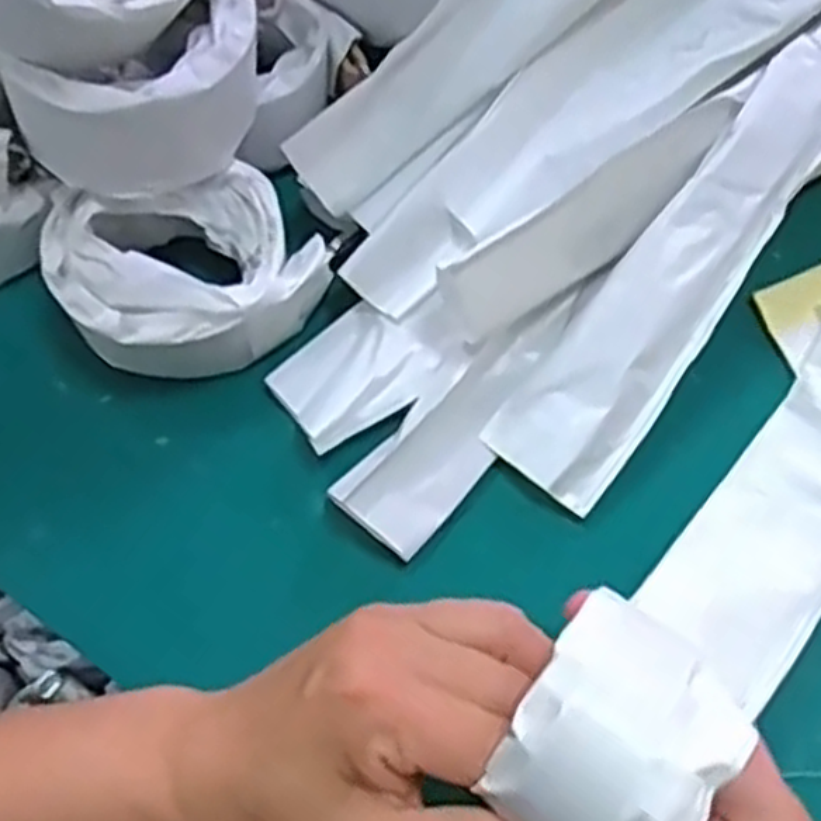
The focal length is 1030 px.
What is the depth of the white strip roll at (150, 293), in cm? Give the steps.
Opposite edges: (40, 269), (332, 271)
True span ≈ 12.1 cm
Span in the image = √((332 - 40)² + (271 - 269)²) = 292 px
Depth = focal length × true span / span in the image = 1030 × 12.1 / 292 = 42.7 cm
